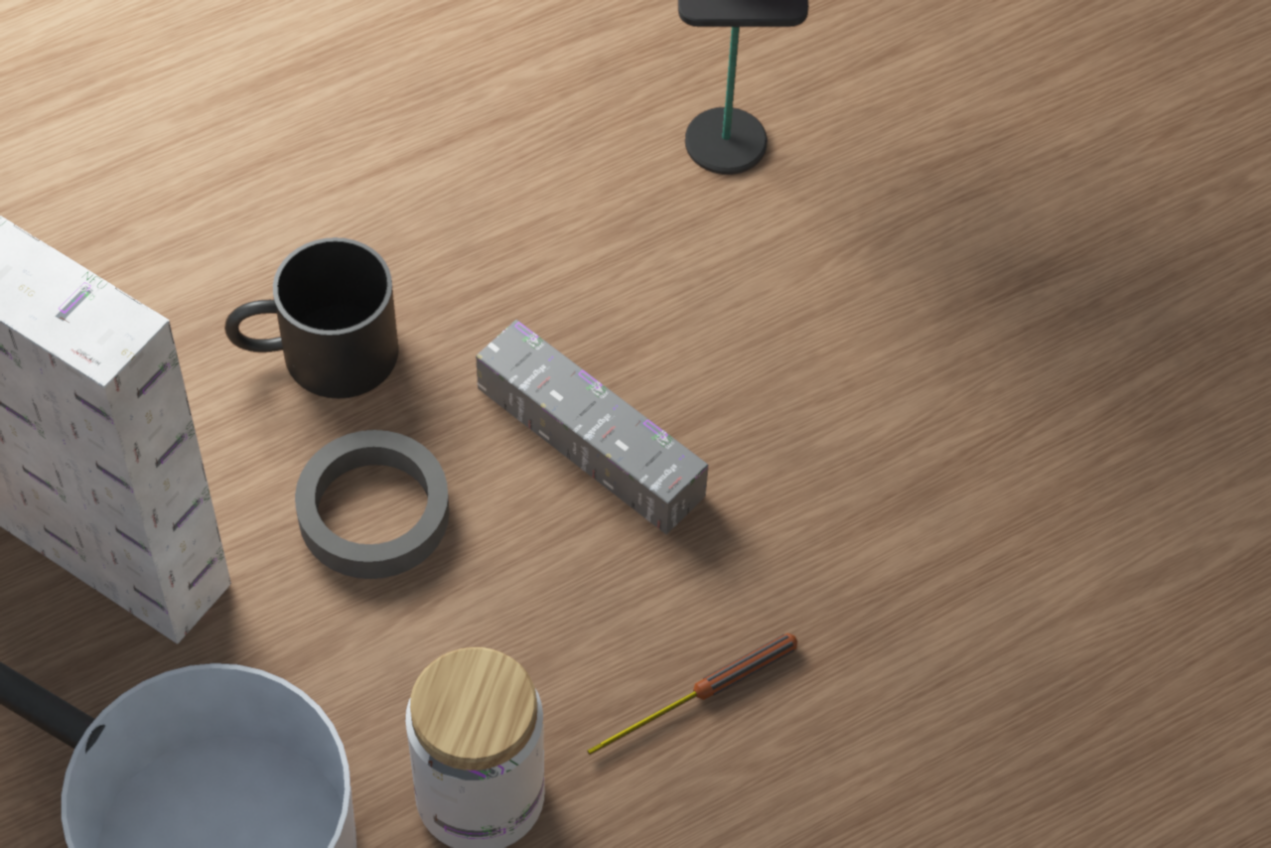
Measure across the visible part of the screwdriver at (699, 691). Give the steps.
Actual size: about 15.7 cm
Edges: (588, 752), (796, 638)
Size in pixels = sqrt((796 - 588)^2 + (752 - 638)^2) = 237 px
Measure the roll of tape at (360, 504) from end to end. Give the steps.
Actual size: about 10.1 cm
Edges: (296, 510), (448, 498)
Size in pixels = sqrt((448 - 296)^2 + (510 - 498)^2) = 152 px
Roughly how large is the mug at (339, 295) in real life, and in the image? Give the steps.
Actual size: about 10.4 cm
Edges: (290, 374), (370, 247)
Size in pixels = sqrt((370 - 290)^2 + (374 - 247)^2) = 150 px
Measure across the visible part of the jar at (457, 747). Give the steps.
Actual size: about 7.9 cm
Edges: (410, 749), (544, 746)
Size in pixels = sqrt((544 - 410)^2 + (749 - 746)^2) = 134 px
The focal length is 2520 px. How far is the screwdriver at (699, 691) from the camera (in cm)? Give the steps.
Distance = focal length * actual size / size in pixels = 2520 * 15.7 / 237 = 166.9 cm
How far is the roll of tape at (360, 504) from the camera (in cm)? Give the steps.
Distance = focal length * actual size / size in pixels = 2520 * 10.1 / 152 = 167.4 cm
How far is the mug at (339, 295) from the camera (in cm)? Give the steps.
Distance = focal length * actual size / size in pixels = 2520 * 10.4 / 150 = 174.7 cm
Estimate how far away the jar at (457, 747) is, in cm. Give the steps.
Distance = focal length * actual size / size in pixels = 2520 * 7.9 / 134 = 148.6 cm
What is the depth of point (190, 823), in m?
1.58
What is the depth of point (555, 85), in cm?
190.9
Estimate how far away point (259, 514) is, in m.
1.70
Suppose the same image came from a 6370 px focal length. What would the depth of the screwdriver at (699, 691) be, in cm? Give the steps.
Distance = focal length * actual size / size in pixels = 6370 * 15.7 / 237 = 422.0 cm
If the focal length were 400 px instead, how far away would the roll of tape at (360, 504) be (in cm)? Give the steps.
Distance = focal length * actual size / size in pixels = 400 * 10.1 / 152 = 26.6 cm
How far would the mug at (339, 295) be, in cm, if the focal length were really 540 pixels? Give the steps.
Distance = focal length * actual size / size in pixels = 540 * 10.4 / 150 = 37.4 cm
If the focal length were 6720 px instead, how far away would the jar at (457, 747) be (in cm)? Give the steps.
Distance = focal length * actual size / size in pixels = 6720 * 7.9 / 134 = 396.2 cm
